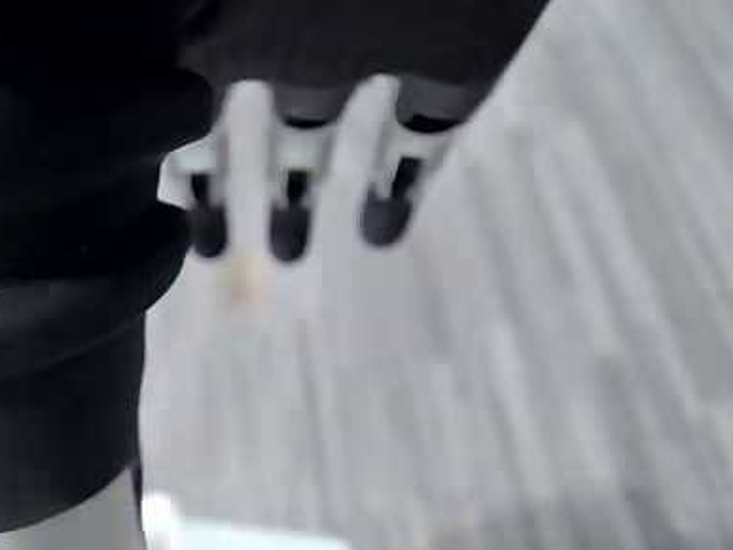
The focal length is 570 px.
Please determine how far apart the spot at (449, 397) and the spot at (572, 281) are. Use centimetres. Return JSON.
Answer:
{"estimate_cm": 25.1}
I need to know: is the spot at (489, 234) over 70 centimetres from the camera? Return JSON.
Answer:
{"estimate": true}
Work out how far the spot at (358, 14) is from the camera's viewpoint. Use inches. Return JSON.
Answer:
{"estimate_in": 2.9}
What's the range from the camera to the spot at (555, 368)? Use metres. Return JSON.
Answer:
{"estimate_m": 0.808}
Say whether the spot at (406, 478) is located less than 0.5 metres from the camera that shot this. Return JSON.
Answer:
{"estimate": false}
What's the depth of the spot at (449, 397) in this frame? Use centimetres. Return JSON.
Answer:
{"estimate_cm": 92.1}
